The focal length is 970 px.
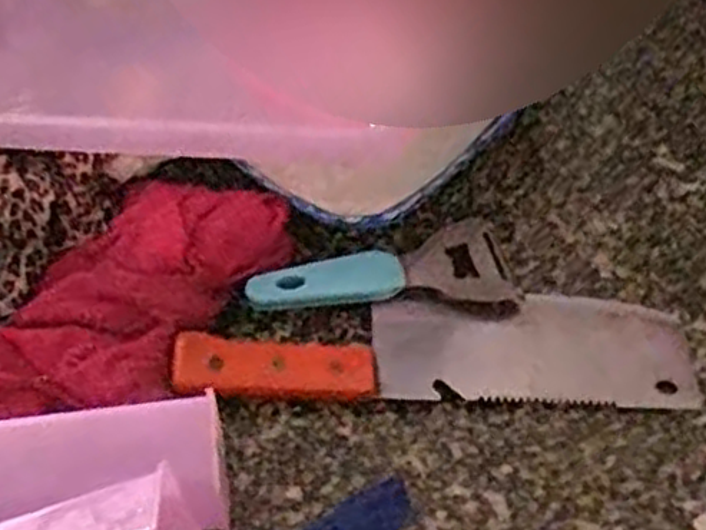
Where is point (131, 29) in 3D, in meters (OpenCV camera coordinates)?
(-0.147, -0.156, 0.641)

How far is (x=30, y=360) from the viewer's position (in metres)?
0.460

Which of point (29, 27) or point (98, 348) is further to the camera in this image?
point (29, 27)

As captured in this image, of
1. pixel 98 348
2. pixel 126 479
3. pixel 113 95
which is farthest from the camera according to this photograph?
pixel 113 95

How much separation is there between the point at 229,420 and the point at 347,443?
0.059 metres

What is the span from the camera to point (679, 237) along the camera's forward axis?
0.554 m

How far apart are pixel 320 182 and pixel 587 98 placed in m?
0.189

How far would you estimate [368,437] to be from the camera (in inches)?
18.87

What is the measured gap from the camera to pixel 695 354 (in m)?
0.513

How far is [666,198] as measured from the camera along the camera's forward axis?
569 mm

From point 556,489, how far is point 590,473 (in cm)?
2.0

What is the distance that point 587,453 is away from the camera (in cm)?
48.3

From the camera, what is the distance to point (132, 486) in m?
0.381

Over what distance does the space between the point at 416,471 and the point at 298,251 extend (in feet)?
0.427

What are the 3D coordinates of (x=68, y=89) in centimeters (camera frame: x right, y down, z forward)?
(-18.8, -11.6, 63.8)

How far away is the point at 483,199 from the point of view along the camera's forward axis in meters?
0.566

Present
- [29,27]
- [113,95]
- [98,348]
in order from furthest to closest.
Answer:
[113,95], [29,27], [98,348]

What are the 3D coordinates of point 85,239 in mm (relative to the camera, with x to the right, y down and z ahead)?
(-136, -13, 490)

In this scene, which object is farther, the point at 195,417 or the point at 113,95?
the point at 113,95

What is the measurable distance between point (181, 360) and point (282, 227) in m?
0.090

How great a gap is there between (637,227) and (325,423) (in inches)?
8.59

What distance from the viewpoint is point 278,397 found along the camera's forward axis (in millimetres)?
479

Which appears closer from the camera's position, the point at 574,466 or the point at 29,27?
the point at 574,466
